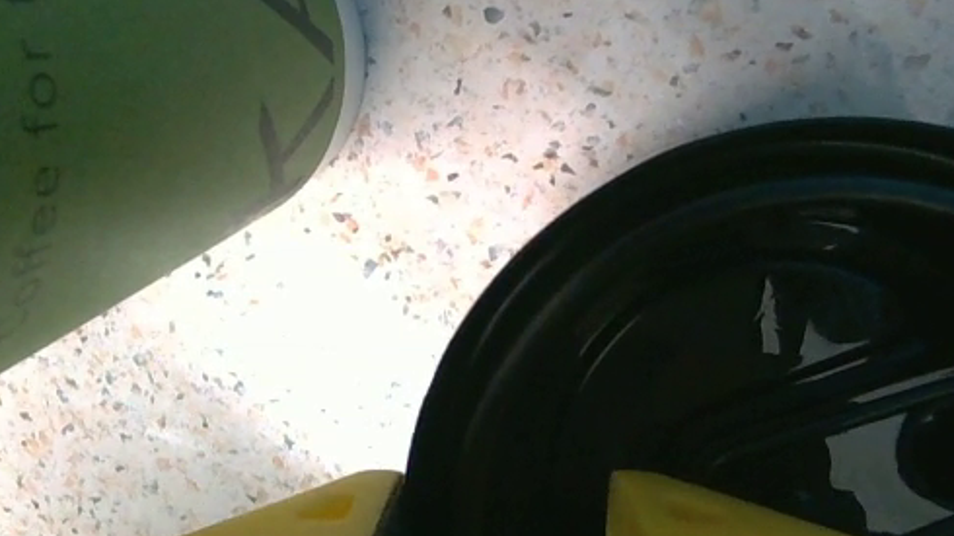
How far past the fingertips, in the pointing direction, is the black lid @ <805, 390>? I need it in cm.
2.2 cm
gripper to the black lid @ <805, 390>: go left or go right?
Right
